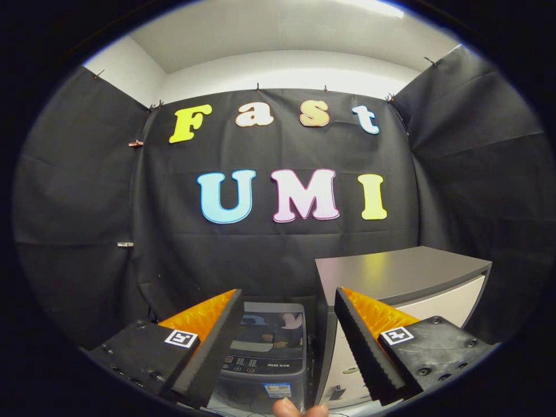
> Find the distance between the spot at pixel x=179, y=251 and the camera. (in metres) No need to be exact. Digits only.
0.92
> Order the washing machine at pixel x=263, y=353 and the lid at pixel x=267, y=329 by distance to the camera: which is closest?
washing machine
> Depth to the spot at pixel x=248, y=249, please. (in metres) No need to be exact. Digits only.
0.94
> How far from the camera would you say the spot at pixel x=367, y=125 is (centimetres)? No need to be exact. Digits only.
103
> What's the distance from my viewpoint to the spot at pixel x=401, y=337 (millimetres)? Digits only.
53
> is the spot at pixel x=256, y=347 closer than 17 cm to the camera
No.
